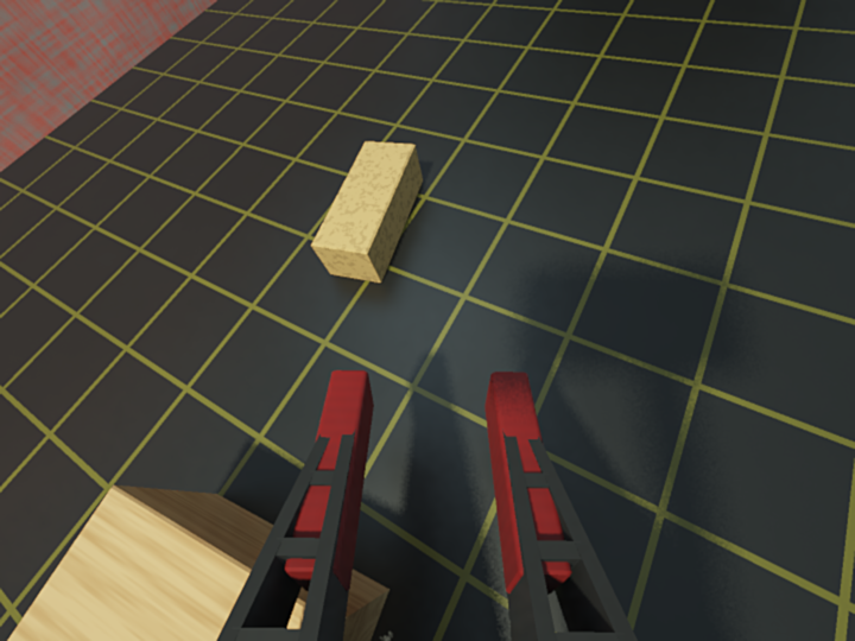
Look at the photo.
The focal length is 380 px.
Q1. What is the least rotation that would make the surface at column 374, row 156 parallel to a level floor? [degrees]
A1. 0

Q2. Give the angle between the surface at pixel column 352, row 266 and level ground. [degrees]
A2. 90

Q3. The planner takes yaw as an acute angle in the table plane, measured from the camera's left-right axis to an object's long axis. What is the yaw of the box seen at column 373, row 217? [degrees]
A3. 73

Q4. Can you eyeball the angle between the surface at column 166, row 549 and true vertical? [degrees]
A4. 90

